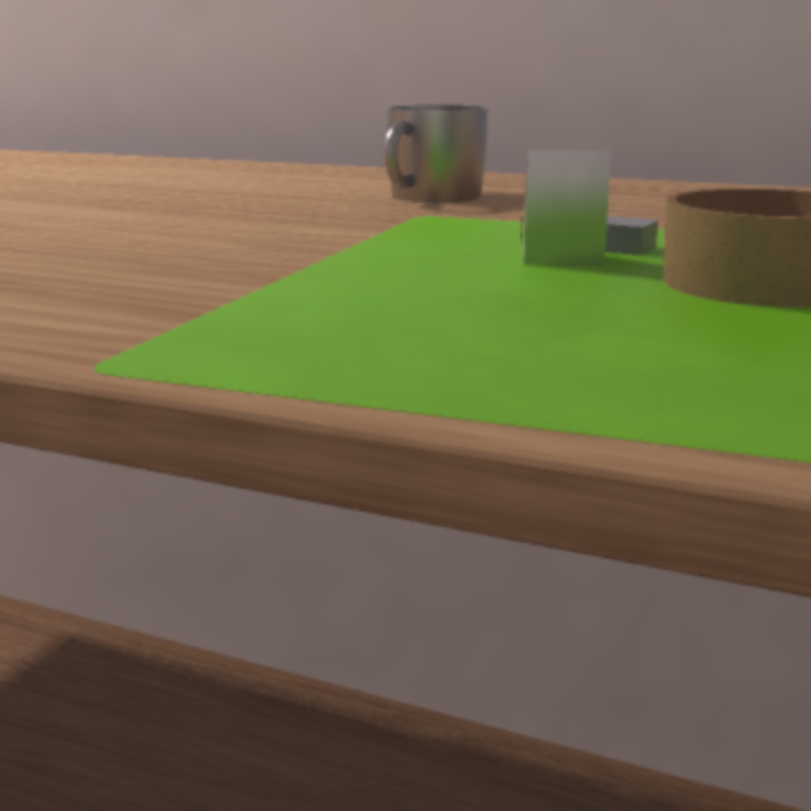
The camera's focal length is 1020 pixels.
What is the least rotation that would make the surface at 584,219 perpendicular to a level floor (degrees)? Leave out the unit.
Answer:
0
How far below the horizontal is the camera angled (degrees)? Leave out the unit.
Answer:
20
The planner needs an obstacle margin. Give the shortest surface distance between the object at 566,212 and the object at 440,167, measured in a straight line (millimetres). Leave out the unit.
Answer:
200
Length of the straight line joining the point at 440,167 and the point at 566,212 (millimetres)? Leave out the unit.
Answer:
244
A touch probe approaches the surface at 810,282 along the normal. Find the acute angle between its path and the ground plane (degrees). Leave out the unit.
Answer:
3
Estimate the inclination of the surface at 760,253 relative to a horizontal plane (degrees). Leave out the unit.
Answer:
88
